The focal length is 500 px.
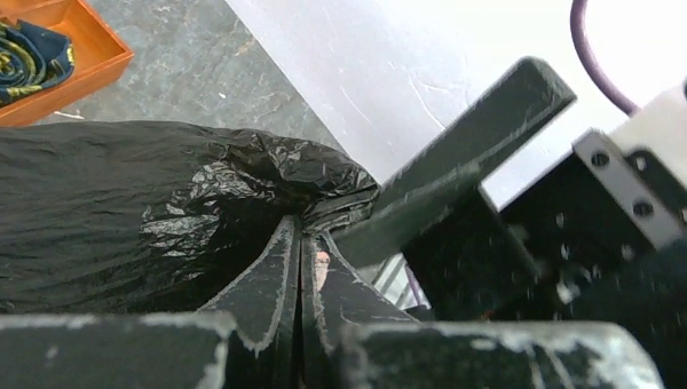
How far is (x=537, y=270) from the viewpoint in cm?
18.4

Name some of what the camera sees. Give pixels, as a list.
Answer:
- crumpled film (44,215)

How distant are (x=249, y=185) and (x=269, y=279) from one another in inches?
2.88

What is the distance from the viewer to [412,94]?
736mm

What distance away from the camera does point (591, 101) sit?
2.100 feet

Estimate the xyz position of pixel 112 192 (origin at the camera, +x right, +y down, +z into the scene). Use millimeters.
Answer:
(-79, -1, 163)

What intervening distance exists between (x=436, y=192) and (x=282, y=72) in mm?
641

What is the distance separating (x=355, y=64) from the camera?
75.2 cm

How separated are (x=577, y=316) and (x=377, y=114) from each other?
2.060 feet

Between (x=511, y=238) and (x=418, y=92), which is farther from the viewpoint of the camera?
(x=418, y=92)

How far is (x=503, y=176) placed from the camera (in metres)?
0.74

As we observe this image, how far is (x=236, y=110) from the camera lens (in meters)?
0.66

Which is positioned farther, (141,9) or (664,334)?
(141,9)

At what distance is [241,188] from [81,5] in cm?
46.4

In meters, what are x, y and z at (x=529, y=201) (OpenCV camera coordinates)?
(0.070, 0.003, 0.193)

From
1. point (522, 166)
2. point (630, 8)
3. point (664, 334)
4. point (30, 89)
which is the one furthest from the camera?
point (522, 166)

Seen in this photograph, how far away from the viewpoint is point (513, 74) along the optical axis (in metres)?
0.17

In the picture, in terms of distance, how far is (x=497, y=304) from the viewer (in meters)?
0.19
